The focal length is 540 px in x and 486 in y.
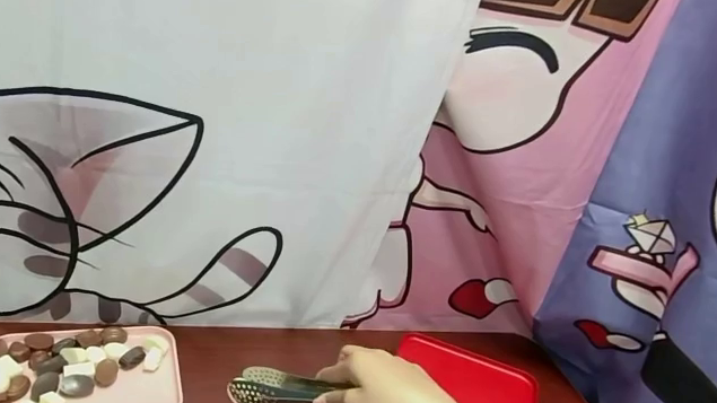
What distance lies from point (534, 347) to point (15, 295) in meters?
0.75

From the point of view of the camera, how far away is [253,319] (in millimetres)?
755

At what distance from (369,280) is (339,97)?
0.30 meters

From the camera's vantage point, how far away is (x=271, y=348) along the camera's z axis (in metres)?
0.77

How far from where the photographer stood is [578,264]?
0.73 metres

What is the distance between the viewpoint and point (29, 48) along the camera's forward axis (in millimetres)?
474

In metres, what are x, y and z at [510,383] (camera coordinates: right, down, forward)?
(0.203, 0.276, 0.767)

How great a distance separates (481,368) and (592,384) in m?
0.16

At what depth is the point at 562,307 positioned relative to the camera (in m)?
0.75

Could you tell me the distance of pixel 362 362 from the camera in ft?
1.40

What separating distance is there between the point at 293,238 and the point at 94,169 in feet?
0.83

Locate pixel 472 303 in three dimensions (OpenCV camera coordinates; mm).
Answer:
(166, 172, 845)

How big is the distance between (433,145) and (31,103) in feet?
1.51

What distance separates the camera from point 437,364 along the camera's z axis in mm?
769

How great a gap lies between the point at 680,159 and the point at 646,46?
5.39 inches

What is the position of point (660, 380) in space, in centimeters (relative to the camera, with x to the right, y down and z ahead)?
(32.7, 22.2, 65.3)

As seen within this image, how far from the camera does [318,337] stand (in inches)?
31.28

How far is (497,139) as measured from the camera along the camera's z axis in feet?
2.09
